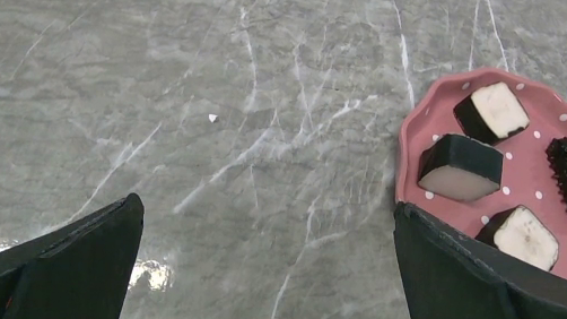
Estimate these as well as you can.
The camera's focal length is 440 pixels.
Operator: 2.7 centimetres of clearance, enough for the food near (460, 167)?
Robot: No
